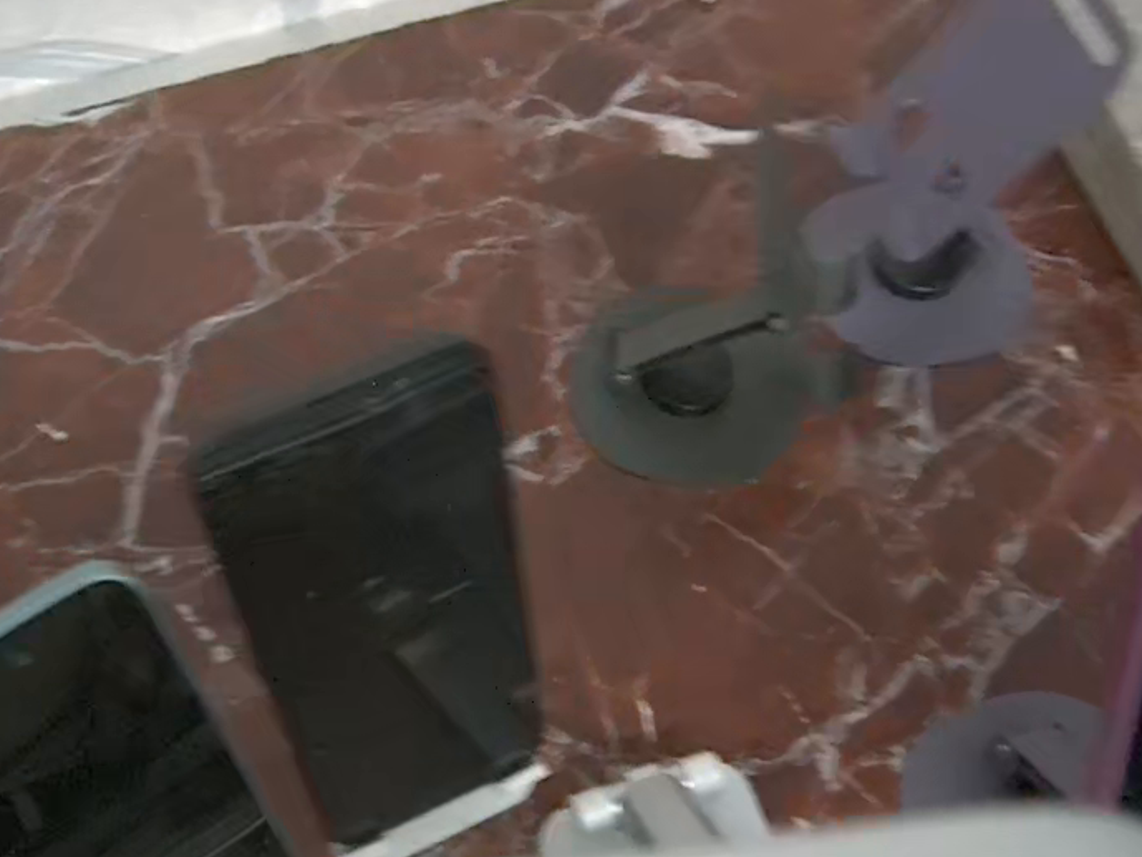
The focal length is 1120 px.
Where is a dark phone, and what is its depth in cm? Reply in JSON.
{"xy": [352, 496], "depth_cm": 24.8}
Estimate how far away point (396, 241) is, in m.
0.448
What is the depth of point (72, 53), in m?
0.516
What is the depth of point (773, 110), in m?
0.466
